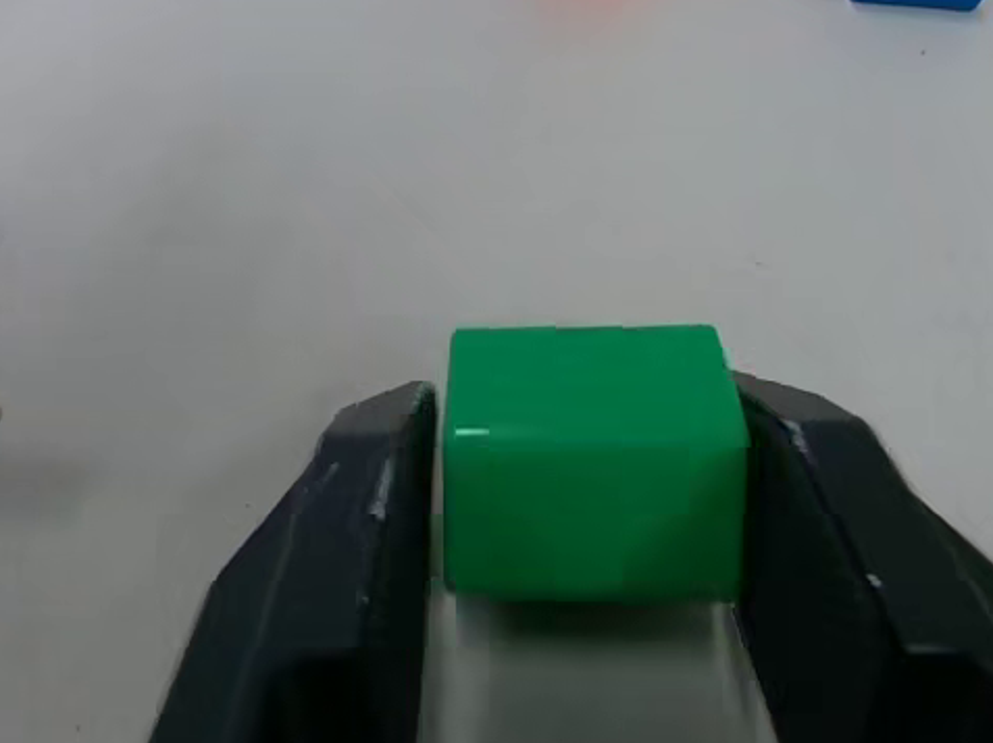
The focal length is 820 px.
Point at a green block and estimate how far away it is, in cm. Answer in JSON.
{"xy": [594, 471], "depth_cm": 7.9}
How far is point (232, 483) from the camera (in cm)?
11.2
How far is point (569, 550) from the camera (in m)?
0.082
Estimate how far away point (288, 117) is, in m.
0.175
